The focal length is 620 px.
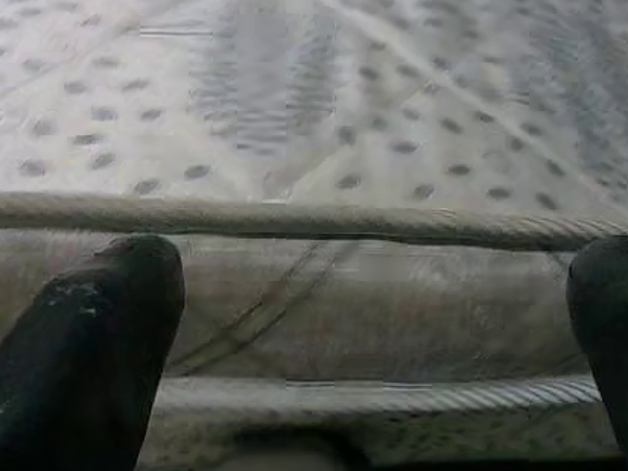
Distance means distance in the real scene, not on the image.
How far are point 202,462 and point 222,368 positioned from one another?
0.086m

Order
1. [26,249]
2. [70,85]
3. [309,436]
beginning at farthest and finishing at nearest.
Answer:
[309,436]
[70,85]
[26,249]

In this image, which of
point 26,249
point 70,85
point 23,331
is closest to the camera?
point 23,331

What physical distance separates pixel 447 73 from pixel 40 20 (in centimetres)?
16.5

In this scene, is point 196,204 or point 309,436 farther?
point 309,436

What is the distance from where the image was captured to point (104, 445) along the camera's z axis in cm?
7.3

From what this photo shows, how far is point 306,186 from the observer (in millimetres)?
217

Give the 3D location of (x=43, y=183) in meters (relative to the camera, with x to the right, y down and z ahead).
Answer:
(-0.089, -0.017, 0.207)

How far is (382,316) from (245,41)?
12.5 cm

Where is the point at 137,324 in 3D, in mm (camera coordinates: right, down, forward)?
(-23, 12, 82)

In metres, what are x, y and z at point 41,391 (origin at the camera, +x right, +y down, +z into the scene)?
(-0.027, 0.015, 0.062)

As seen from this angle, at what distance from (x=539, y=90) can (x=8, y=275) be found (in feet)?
0.696

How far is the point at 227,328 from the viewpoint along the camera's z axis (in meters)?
0.212

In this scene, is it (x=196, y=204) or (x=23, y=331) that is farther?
(x=196, y=204)

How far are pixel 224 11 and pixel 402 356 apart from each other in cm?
15.9

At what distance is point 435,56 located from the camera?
260mm

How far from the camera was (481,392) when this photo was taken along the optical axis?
0.790 ft

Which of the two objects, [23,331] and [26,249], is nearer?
[23,331]

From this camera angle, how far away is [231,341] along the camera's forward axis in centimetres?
21.5

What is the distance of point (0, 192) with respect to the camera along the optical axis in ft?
0.660

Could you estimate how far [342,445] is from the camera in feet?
0.938

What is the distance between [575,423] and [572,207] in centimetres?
12.9

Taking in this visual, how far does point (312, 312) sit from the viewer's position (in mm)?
212
